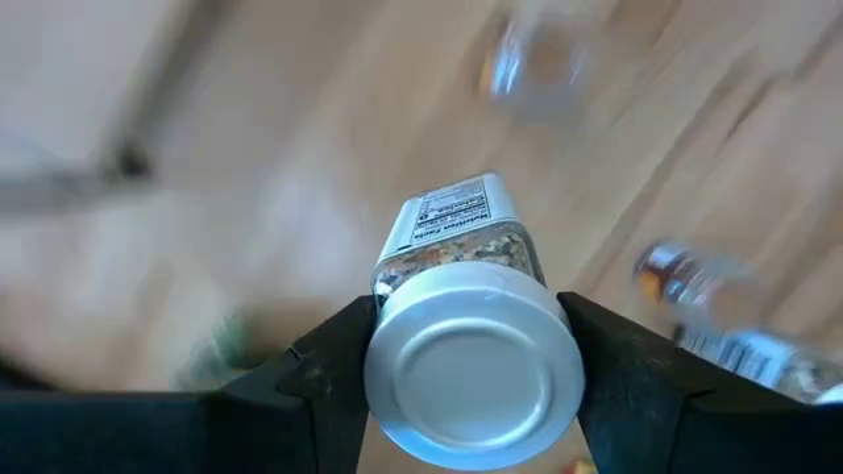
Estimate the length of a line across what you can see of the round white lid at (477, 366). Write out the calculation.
Physical size ≈ 4.2 cm
Endpoints: (365, 366), (581, 366)
Size in pixels = 581 - 365 = 216 px
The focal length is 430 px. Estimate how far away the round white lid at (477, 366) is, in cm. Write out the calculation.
Distance = focal length * physical size / size in pixels = 430 * 4.2 / 216 = 8.4 cm
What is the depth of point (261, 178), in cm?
24.7
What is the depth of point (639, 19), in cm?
23.6
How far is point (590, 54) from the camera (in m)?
0.239
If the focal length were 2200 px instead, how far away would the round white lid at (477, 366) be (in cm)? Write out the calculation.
Distance = focal length * physical size / size in pixels = 2200 * 4.2 / 216 = 42.8 cm
